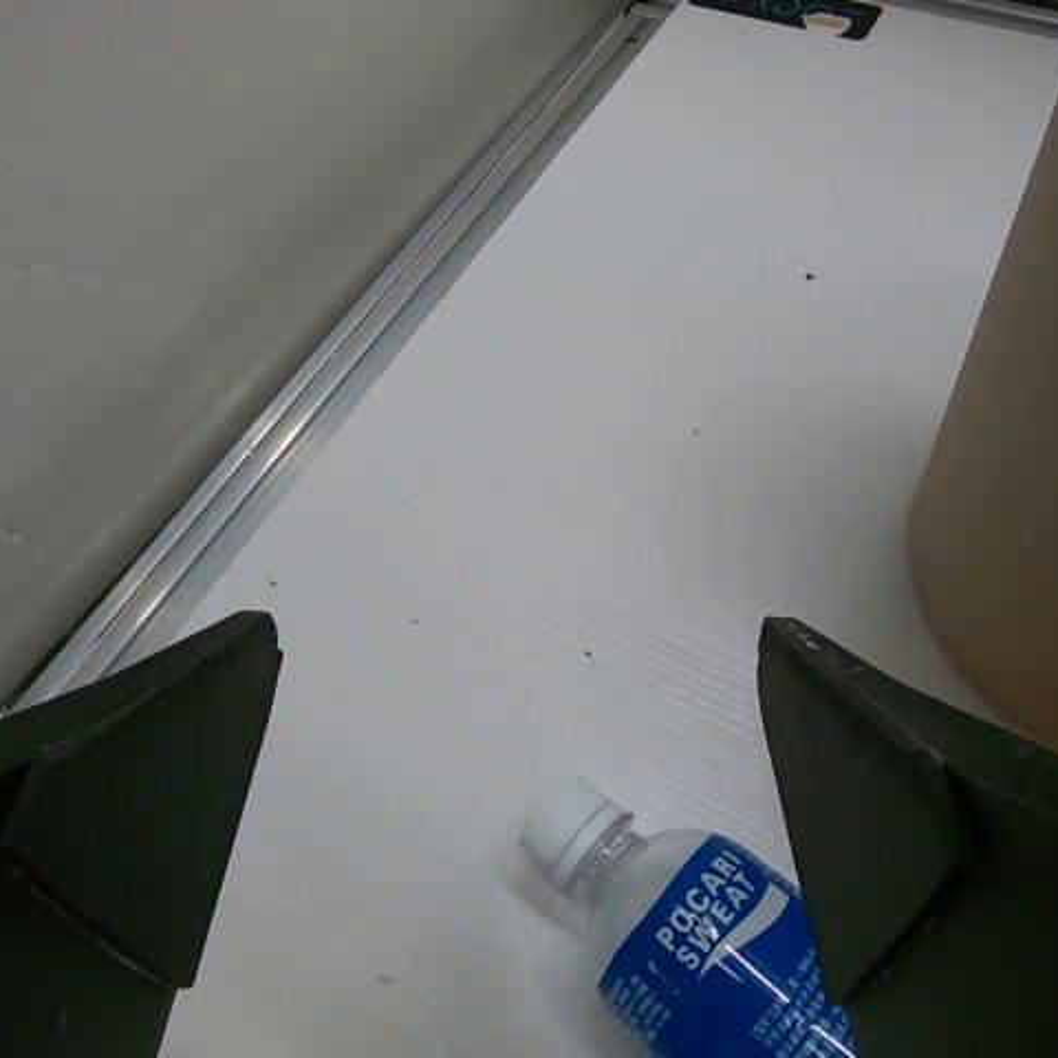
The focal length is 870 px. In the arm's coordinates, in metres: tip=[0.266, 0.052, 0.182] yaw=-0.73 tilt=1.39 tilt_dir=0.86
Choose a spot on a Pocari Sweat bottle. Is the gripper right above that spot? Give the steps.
Pocari Sweat bottle: pixel (704, 937)
Spot straight below the gripper: (567, 804)
Gap right in the picture ≈ 0.038 m
Gap up in the picture ≈ -0.039 m
Picture right, in the arm's axes = (cos(yaw), sin(yaw)) = (cos(-0.73), sin(-0.73)) = (0.745, -0.667)
Picture up, in the arm's axes = (-sin(yaw), cos(yaw)) = (0.667, 0.745)
Move = gap right × picture right + gap up × picture up = 0.038 × (0.745, -0.667) + (-0.039) × (0.667, 0.745) = (0.002, -0.054) m
Target = tip + move = (0.266, 0.052) + (0.002, -0.054) = (0.268, -0.002) m
Length of the move = √(0.002² + (-0.054)²) = 0.054 m
Lined up (within 0.02 m)? 0.054 ≥ 0.02, so no
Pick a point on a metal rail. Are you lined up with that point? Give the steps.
Metal rail: pixel (329, 386)
Spot straight below the gripper: (567, 804)
Gap right in the picture ≈ -0.123 m
Gap up in the picture ≈ 0.220 m
Picture right, in the arm's axes = (cos(yaw), sin(yaw)) = (cos(-0.73), sin(-0.73)) = (0.745, -0.667)
Picture up, in the arm's axes = (-sin(yaw), cos(yaw)) = (0.667, 0.745)
Move = gap right × picture right + gap up × picture up = -0.123 × (0.745, -0.667) + 0.220 × (0.667, 0.745) = (0.055, 0.246) m
Target = tip + move = (0.266, 0.052) + (0.055, 0.246) = (0.321, 0.298) m
Length of the move = √(0.055² + 0.246²) = 0.252 m
Lined up (within 0.02 m)? 0.252 ≥ 0.02, so no
